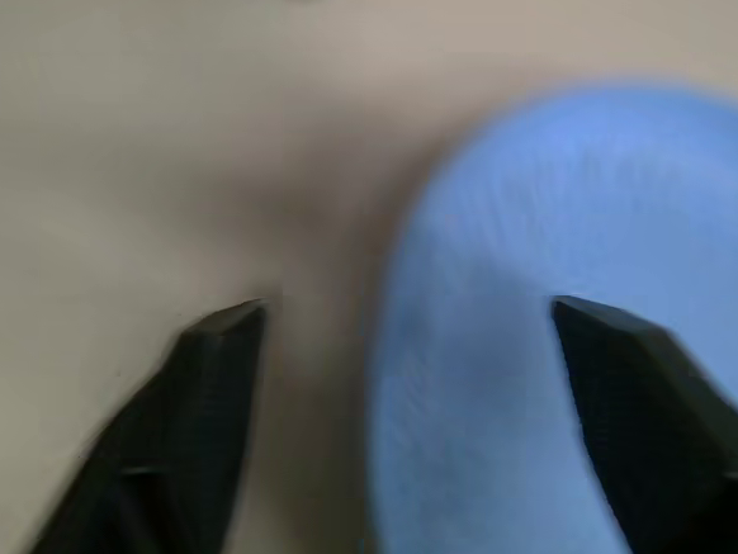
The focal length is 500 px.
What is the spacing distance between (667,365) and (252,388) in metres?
0.066

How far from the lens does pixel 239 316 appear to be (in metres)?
0.087

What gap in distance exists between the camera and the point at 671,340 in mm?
76

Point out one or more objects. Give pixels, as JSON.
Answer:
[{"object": "blue plate", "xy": [556, 350]}]

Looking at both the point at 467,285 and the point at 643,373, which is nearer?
the point at 643,373

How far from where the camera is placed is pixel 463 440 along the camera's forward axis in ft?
0.353

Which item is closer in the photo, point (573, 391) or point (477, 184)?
point (573, 391)

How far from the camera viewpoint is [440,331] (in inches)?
4.64

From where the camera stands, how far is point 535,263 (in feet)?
0.443

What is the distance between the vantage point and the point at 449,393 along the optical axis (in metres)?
0.112

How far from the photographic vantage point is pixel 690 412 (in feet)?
0.214

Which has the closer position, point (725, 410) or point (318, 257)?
point (725, 410)

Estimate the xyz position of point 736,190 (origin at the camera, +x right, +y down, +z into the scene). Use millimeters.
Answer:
(124, -29, 170)

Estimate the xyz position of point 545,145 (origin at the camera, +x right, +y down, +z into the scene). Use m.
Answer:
(0.050, -0.038, 0.144)

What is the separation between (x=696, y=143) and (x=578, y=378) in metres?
0.118

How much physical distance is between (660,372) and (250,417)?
0.212 ft

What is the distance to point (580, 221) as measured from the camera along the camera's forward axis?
145 millimetres

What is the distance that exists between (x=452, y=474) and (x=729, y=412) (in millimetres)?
54
